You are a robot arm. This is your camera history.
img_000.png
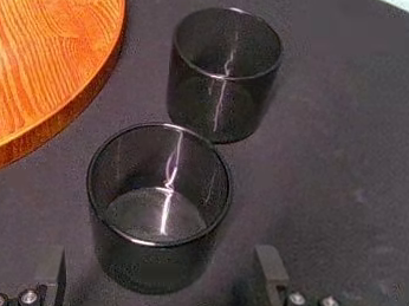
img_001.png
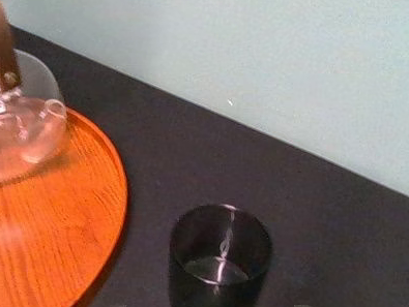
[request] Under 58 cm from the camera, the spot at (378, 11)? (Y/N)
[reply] Y
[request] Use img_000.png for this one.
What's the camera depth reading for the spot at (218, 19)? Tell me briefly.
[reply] Approximately 29.8 cm.
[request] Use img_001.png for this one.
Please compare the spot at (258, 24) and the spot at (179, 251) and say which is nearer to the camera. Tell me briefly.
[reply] The spot at (179, 251) is closest.
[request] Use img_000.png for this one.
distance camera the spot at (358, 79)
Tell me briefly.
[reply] Depth: 34.9 cm.
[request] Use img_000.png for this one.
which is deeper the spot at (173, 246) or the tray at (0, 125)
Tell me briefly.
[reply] The tray at (0, 125) is more distant.
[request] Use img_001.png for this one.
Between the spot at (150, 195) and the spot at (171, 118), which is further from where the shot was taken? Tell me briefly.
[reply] The spot at (171, 118) lies farther out.
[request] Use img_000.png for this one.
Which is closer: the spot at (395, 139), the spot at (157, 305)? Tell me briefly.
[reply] That would be the spot at (157, 305).
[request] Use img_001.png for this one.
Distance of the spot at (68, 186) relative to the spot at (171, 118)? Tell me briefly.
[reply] Straight line: 14.9 cm.
